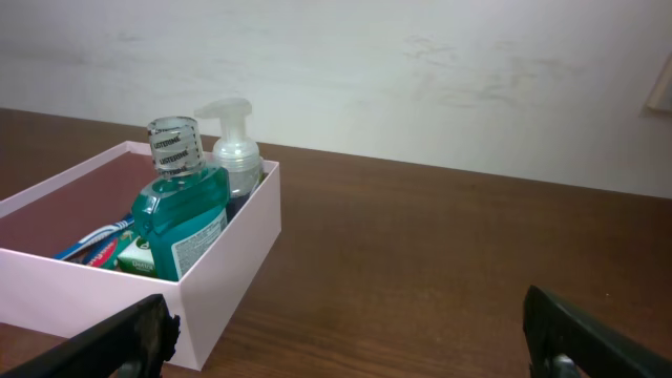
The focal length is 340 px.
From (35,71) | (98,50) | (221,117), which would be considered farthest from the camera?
(35,71)

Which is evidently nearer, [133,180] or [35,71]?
[133,180]

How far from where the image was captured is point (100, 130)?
2.235 feet

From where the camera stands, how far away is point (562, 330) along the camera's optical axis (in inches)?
3.00

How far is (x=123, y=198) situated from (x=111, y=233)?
42 mm

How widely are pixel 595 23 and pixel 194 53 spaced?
63.6cm

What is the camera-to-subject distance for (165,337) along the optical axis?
0.09 m

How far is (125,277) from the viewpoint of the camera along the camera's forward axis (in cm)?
21.4

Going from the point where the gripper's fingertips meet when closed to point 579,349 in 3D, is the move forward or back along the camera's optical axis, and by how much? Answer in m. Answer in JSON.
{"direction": "back", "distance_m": 0.024}

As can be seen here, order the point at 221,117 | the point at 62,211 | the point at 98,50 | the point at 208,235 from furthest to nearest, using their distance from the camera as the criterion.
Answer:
the point at 98,50 → the point at 62,211 → the point at 221,117 → the point at 208,235

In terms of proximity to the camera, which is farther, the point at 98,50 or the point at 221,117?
the point at 98,50

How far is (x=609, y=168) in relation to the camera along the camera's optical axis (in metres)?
0.55

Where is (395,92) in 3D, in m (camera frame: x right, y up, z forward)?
(0.105, 0.160, 0.574)

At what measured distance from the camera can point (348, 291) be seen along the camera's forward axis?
0.34 metres

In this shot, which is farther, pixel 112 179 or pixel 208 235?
pixel 112 179

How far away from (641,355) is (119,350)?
10.2 cm

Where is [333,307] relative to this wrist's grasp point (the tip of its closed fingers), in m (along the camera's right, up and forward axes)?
(0.001, -0.077, 0.225)

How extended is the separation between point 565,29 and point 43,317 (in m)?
0.68

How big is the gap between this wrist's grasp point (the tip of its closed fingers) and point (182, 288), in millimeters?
155

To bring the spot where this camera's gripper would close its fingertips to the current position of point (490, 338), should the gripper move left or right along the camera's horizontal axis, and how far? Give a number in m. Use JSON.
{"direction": "right", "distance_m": 0.139}

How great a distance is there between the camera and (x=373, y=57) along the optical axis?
0.56 metres

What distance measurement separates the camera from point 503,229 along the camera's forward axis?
0.45m

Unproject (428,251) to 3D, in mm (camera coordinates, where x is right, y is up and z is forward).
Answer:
(112, -74, 398)

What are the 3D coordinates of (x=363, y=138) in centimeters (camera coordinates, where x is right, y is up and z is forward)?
(5.6, 9.1, 62.4)

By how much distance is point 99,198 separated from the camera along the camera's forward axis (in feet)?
1.18

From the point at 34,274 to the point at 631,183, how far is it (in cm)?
77.6

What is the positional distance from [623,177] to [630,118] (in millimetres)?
102
